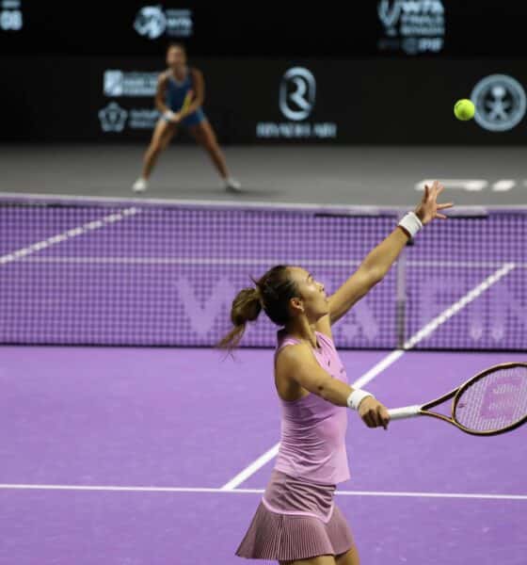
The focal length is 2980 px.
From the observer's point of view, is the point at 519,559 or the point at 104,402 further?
the point at 104,402

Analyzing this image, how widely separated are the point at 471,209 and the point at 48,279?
4.82 m

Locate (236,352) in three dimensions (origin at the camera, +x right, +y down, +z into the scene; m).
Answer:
(-0.17, 0.45, 18.94)

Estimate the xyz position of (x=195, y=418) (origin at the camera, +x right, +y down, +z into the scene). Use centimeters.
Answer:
(-36, 72, 1568)

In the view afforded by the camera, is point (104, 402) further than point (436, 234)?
No

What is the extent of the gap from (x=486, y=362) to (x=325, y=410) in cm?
953

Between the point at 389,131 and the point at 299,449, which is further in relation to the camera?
the point at 389,131

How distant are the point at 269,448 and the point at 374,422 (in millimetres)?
6567

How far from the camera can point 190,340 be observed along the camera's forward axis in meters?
19.6

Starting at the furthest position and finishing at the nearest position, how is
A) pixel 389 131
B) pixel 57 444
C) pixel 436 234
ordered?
pixel 389 131
pixel 436 234
pixel 57 444

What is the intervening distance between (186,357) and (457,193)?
15837mm

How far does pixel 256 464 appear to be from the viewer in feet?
45.3

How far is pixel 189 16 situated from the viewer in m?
41.3

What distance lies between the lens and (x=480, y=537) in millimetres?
11750

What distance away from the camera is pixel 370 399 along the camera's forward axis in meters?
7.99

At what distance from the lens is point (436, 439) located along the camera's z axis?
14.8m

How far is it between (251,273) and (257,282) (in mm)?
14047

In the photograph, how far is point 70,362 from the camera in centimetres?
1830

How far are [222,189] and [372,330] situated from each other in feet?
49.1

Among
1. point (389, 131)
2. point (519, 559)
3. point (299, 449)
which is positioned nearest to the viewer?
point (299, 449)

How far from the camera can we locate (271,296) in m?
8.80

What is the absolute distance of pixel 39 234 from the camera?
89.7ft

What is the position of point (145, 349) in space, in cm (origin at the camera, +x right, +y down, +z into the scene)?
(-76, 43, 1906)
